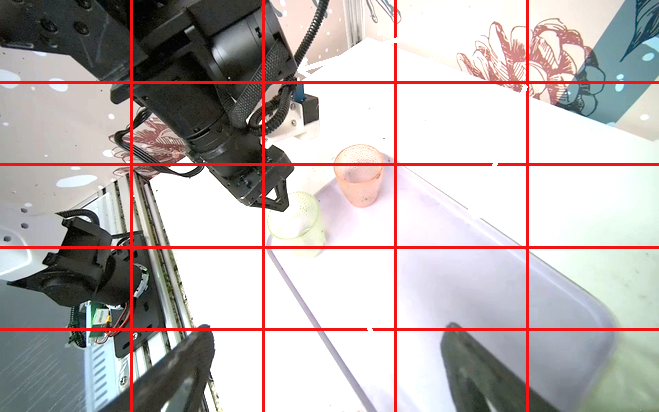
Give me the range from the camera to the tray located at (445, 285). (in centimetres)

30.7

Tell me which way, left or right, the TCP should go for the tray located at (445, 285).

right

